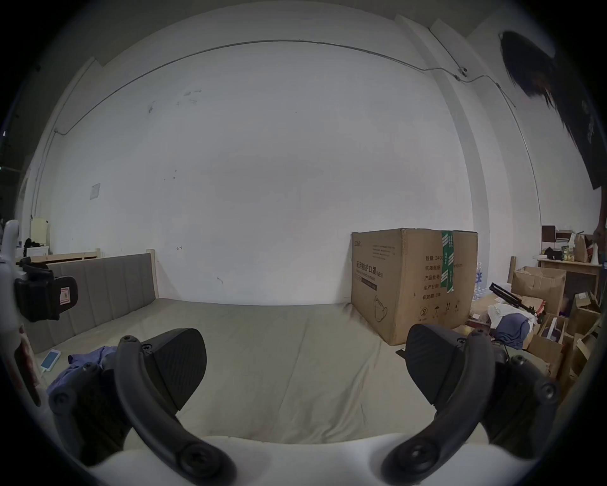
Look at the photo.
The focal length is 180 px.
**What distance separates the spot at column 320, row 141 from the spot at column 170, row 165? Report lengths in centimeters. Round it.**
120 cm.

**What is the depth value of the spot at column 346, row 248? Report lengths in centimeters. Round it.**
122 cm.

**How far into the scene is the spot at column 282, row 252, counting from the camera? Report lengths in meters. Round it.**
1.19 m.

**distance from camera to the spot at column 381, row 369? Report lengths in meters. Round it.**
0.48 m.

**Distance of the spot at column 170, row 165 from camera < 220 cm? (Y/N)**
Y.

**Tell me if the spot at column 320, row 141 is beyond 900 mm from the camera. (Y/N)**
Y.

